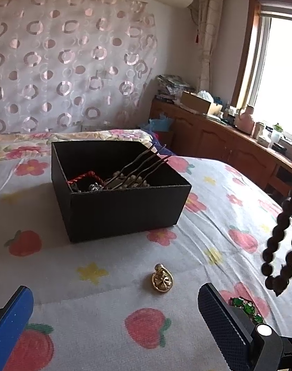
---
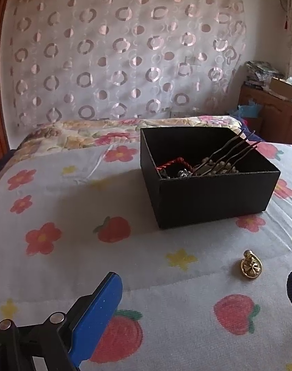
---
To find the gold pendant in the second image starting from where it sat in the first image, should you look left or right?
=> Right.
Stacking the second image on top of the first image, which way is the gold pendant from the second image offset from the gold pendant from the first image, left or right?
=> Right.
